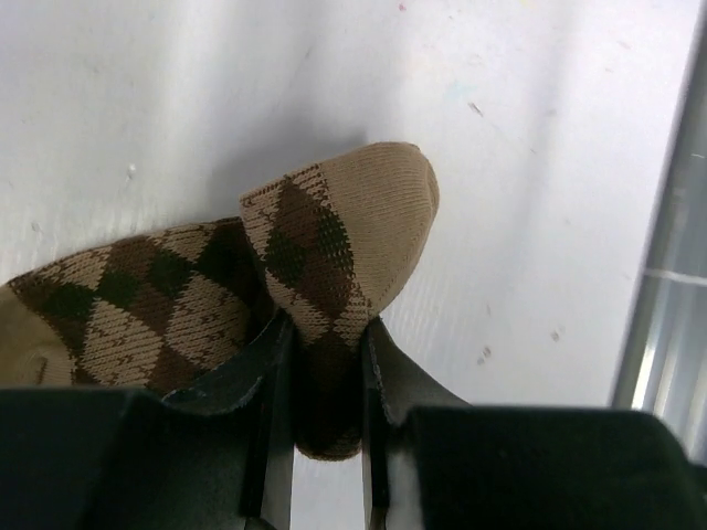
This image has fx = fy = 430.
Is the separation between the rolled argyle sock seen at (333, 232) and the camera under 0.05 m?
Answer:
no
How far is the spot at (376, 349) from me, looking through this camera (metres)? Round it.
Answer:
0.11
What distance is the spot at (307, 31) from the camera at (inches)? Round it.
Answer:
6
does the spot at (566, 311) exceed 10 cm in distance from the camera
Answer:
yes
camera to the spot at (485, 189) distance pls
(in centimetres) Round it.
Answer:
19
